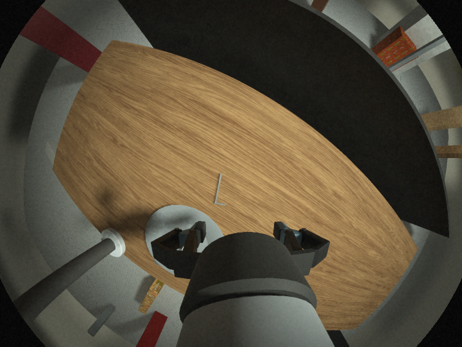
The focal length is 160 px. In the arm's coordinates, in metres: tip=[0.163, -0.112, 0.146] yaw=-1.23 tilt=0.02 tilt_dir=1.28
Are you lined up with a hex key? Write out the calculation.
Hex key: pixel (217, 191)
Spot straight below the gripper: (237, 196)
Offset right in the image ~ -0.042 m
Offset up in the image ~ 0.011 m
Image right, in the arm's axes = (cos(yaw), sin(yaw)) = (cos(-1.23), sin(-1.23)) = (0.334, -0.942)
Image up, in the arm's axes = (-sin(yaw), cos(yaw)) = (0.942, 0.334)
Move = offset right * image right + offset up * image up = -0.042 * (0.334, -0.942) + 0.011 * (0.942, 0.334) = (-0.004, 0.043) m
Target = tip + move = (0.163, -0.112) + (-0.004, 0.043) = (0.159, -0.069) m
Distance to move = sqrt((-0.004)**2 + 0.043**2) = 0.043 m
Lined up (within 0.02 m)? 0.043 >= 0.02, so no
